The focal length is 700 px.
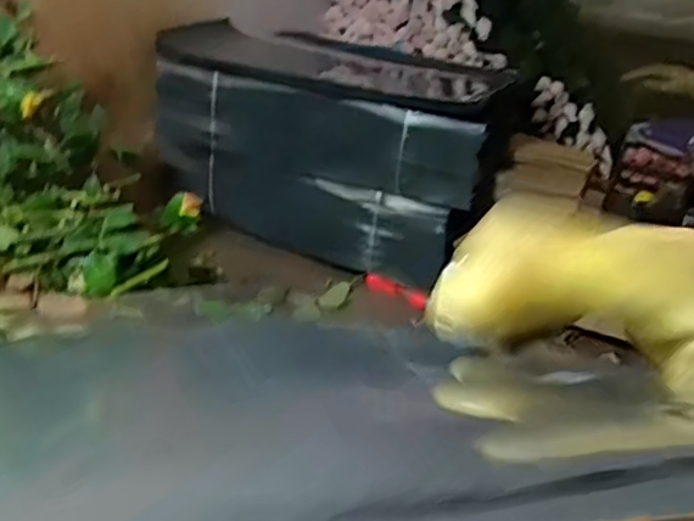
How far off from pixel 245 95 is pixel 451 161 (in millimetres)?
363

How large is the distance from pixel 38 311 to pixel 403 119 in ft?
1.917

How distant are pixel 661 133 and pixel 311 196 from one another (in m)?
0.779

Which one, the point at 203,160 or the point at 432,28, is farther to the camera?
the point at 432,28

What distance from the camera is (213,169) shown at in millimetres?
1254

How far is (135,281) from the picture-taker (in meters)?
0.795

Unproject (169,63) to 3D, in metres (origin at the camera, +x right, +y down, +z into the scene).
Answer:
(-0.302, -0.335, 1.199)

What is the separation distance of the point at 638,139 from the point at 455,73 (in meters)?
0.425

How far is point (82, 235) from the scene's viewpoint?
2.610 ft

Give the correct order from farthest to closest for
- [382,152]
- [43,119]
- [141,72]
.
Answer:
[141,72]
[382,152]
[43,119]

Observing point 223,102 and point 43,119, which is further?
point 223,102

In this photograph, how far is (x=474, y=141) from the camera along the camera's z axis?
1031 mm

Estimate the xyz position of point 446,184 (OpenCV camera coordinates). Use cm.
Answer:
(15.0, -11.5, 106.2)

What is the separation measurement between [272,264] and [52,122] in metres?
0.418

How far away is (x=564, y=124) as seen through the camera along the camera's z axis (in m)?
1.667

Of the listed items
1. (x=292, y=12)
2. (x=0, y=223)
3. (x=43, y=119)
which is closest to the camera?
(x=0, y=223)

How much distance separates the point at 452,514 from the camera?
0.117 meters

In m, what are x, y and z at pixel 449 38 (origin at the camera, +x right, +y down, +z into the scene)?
(0.236, -0.510, 1.615)

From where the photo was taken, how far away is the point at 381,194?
1113 mm

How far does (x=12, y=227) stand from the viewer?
764 millimetres

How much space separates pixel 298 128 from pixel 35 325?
0.568 m

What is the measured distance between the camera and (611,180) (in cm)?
154.6
